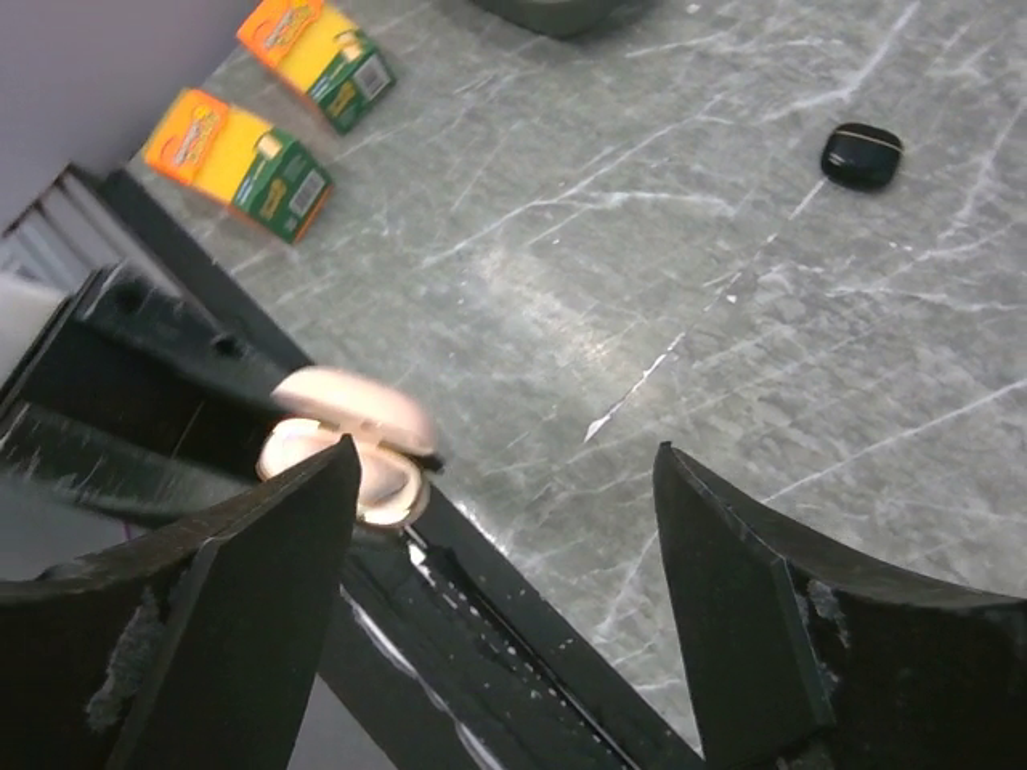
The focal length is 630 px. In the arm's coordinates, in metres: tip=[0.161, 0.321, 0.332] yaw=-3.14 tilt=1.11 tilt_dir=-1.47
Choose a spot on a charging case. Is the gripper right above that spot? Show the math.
Charging case: pixel (332, 401)
Where the gripper would land: (608, 505)
Error right in the picture ≈ -0.059 m
Error up in the picture ≈ 0.021 m
Picture right, in the arm's axes = (cos(yaw), sin(yaw)) = (cos(-3.14), sin(-3.14)) = (-1.000, -0.002)
Picture up, in the arm's axes = (-sin(yaw), cos(yaw)) = (0.002, -1.000)
Move = error right × picture right + error up × picture up = -0.059 × (-1.000, -0.002) + 0.021 × (0.002, -1.000) = (0.059, -0.021) m
Target = tip + move = (0.161, 0.321) + (0.059, -0.021) = (0.220, 0.300) m
Length of the move = √(0.059² + (-0.021)²) = 0.063 m
Lined up (within 0.02 m)? 0.063 ≥ 0.02, so no
